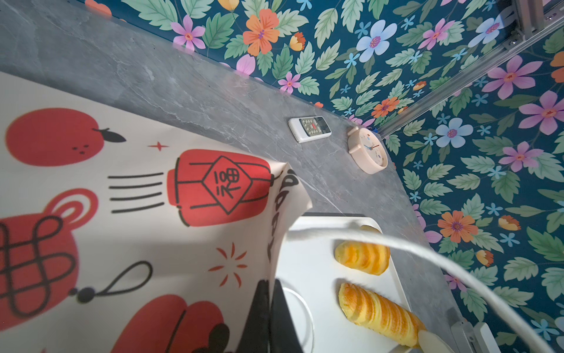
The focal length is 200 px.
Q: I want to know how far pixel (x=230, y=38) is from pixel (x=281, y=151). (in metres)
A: approximately 0.231 metres
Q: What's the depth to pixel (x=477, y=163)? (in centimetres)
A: approximately 56.4 centimetres
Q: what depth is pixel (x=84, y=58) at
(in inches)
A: approximately 9.9 inches
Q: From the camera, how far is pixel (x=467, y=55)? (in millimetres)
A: approximately 538 millimetres
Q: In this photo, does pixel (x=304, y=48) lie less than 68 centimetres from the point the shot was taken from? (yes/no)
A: yes
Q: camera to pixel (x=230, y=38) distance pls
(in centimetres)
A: approximately 38.7 centimetres
